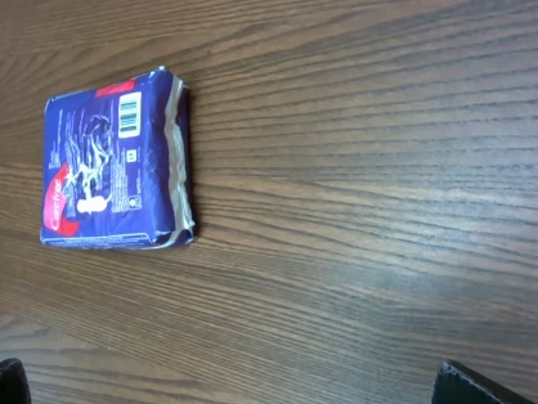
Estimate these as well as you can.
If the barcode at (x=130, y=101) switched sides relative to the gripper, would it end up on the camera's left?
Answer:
no
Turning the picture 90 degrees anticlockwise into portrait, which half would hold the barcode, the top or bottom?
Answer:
bottom
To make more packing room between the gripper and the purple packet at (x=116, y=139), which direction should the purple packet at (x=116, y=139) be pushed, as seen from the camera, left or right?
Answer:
left
